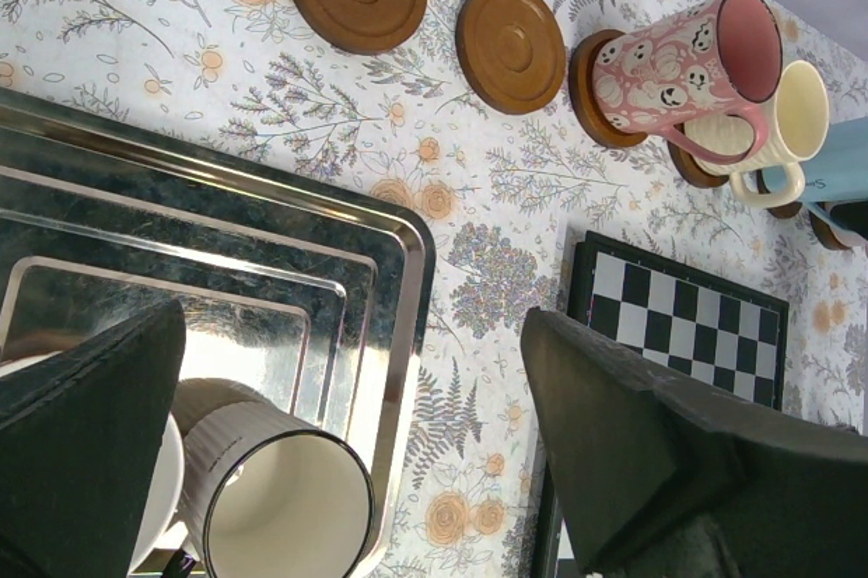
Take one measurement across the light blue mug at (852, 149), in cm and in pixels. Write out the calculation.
True size ≈ 7.7 cm
Endpoints: (848, 121), (860, 198)
Size in the image = √((860 − 848)² + (198 − 121)²) = 78 px
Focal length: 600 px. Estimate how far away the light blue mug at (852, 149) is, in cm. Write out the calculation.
Depth = focal length × true size / size in the image = 600 × 7.7 / 78 = 59.2 cm
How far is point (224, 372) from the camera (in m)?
0.376
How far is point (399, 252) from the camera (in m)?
0.438
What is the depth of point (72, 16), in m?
0.345
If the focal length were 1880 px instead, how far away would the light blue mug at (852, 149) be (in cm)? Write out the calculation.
Depth = focal length × true size / size in the image = 1880 × 7.7 / 78 = 185.6 cm
